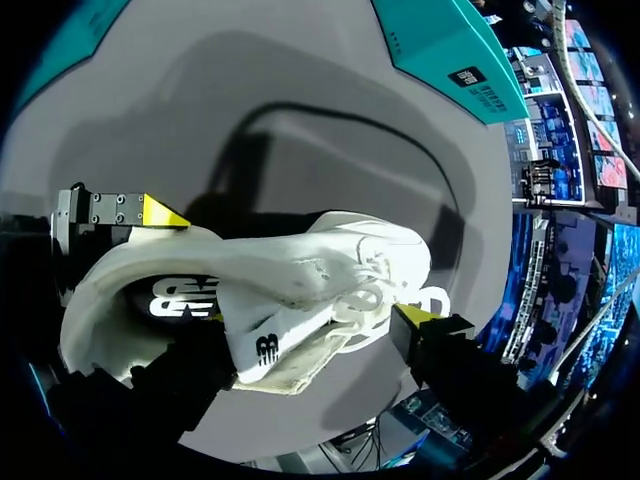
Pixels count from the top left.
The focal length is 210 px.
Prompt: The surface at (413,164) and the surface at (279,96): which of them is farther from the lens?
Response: surface at (413,164)

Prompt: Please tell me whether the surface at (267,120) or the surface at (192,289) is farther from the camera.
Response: surface at (267,120)

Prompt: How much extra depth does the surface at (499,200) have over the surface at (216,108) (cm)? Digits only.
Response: 28.8

